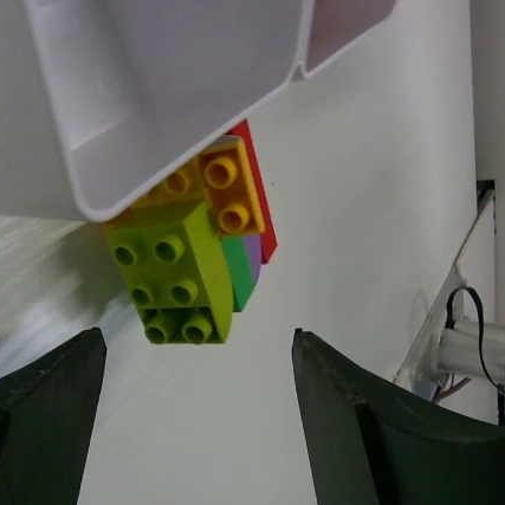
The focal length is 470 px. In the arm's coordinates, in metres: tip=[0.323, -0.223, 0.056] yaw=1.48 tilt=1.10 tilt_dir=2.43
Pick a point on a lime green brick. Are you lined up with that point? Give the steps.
Lime green brick: pixel (167, 248)
Going straight down, the gripper lands at: (145, 334)
Offset right in the image ≈ -0.005 m, ignoring height (the point only appears right of the landing spot because of the viewpoint)
Offset up in the image ≈ 0.030 m
Image right, in the arm's axes = (cos(yaw), sin(yaw)) = (cos(1.48), sin(1.48)) = (0.091, 0.996)
Image up, in the arm's axes = (-sin(yaw), cos(yaw)) = (-0.996, 0.091)
Move = offset right × image right + offset up × image up = -0.005 × (0.091, 0.996) + 0.030 × (-0.996, 0.091) = (-0.030, -0.002) m
Target = tip + move = (0.323, -0.223) + (-0.030, -0.002) = (0.293, -0.225) m
Length of the move = √((-0.030)² + (-0.002)²) = 0.030 m
Lined up (within 0.02 m)? 0.030 ≥ 0.02, so no
